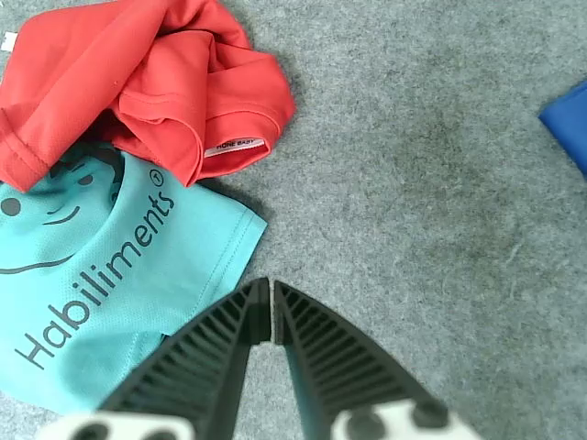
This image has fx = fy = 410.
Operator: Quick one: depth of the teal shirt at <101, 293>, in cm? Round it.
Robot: 22 centimetres
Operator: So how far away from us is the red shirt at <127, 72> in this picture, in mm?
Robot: 240 millimetres
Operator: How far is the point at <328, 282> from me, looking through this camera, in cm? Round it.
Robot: 28 centimetres
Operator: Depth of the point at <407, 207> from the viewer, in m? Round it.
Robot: 0.28 metres
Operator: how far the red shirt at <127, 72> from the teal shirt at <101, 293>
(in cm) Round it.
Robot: 13 centimetres
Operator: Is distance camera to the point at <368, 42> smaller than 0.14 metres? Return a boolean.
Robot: False
